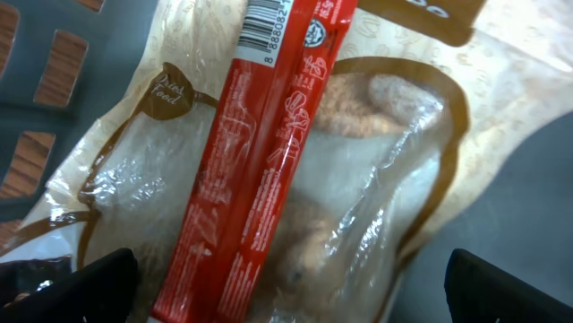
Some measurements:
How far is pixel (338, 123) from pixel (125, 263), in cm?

7.8cm

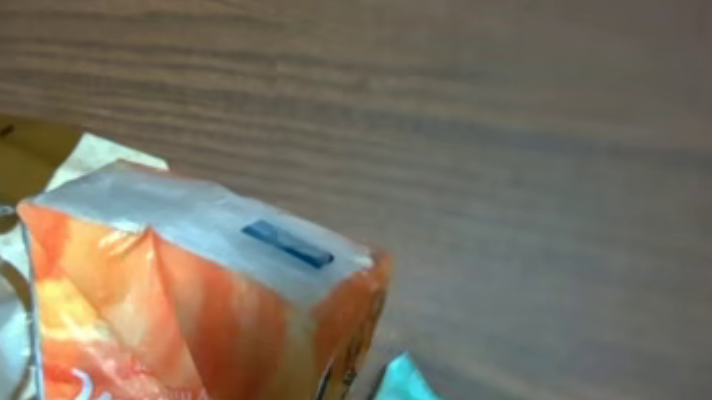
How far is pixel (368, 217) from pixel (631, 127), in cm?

11.8cm

